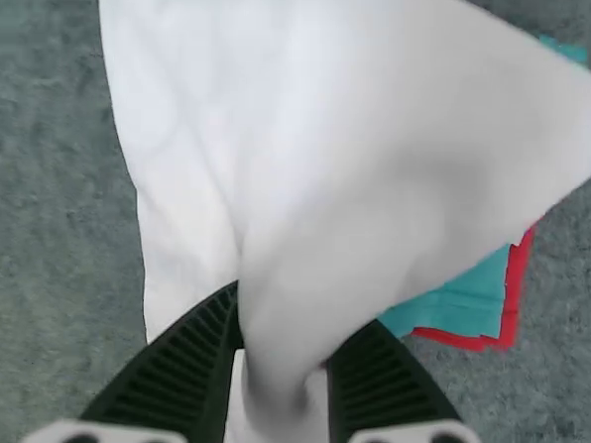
Q1. What's the as-the-crow-flies distance from the red shirt seen at [507, 294] to the teal shirt seen at [460, 298] in cm? Just the number.
A1. 2.8

Q2. What's the as-the-crow-flies distance from pixel [570, 345] to pixel [76, 166] in cm? Just the number.
A2. 34.3

Q3. What's the as-the-crow-flies distance from pixel [12, 58] to pixel [554, 3] in cm? Just the number.
A3. 34.0

Q4. What's the as-the-crow-flies distance from pixel [90, 128] to pixel [194, 363] in cm? Just the number.
A4. 21.7

Q5. If I'm looking through this camera, how far away is the teal shirt seen at [460, 298] in cm? Just the number.
A5. 23.2

Q6. How far from the camera would you say the red shirt seen at [507, 294] is in cm? Just the number.
A6. 23.8

Q7. Depth estimate for pixel [194, 363], please. Give it in cm. Just the number.
A7. 9.7

